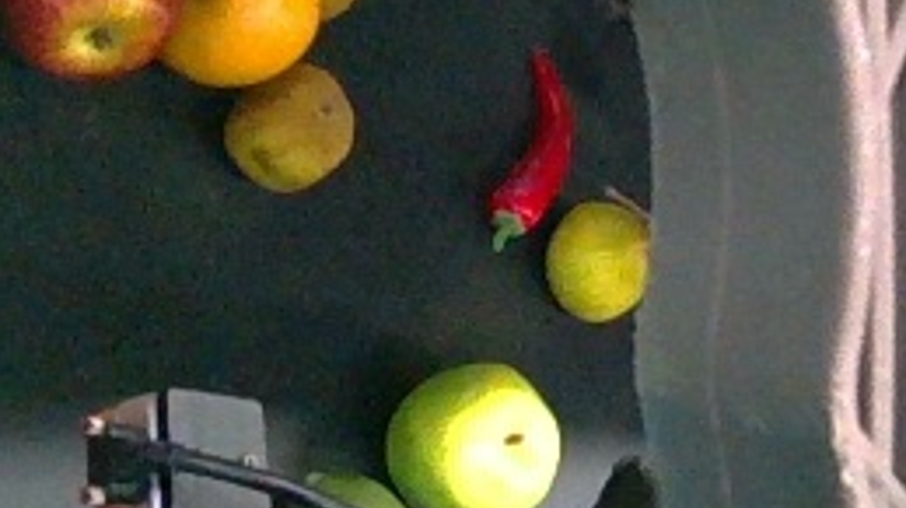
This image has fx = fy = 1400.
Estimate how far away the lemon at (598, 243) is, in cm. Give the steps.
Physical size ≈ 6.9 cm
Endpoints: (598, 201), (598, 320)
Size in the image = 320 − 201 = 119 px
Depth = focal length × physical size / size in the image = 1400 × 6.9 / 119 = 81.2 cm
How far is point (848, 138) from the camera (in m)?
0.062
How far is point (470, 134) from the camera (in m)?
0.807
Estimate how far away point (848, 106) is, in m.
0.061
